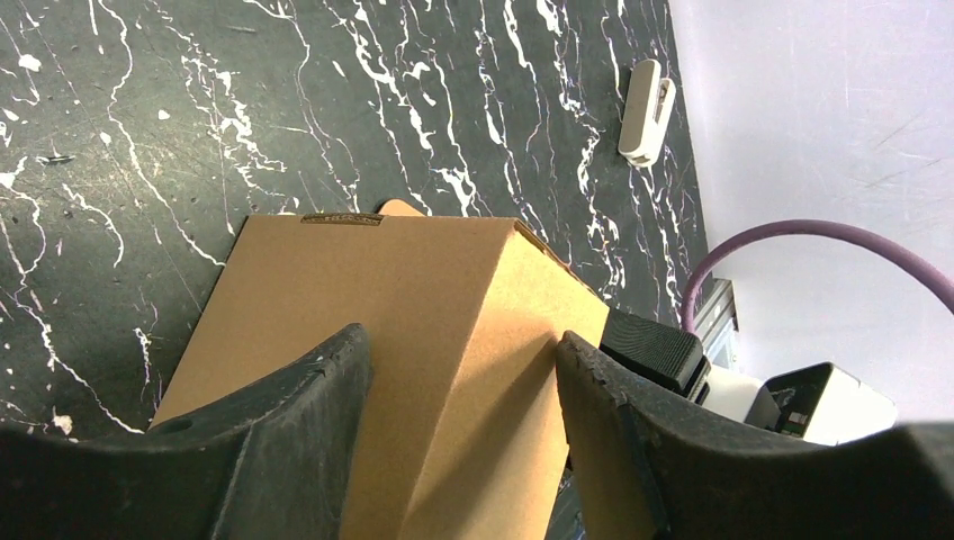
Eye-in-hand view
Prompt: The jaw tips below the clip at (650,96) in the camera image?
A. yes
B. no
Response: A

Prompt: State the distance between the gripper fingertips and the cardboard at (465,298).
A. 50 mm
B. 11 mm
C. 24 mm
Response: C

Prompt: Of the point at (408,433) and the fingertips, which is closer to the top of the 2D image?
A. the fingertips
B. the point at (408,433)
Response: A

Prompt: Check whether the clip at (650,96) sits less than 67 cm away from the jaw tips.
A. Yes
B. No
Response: A

